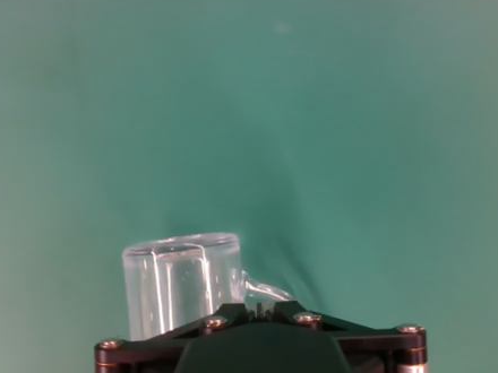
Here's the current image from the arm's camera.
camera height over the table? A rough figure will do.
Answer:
37 centimeters
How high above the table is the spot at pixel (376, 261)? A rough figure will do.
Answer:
0 centimeters
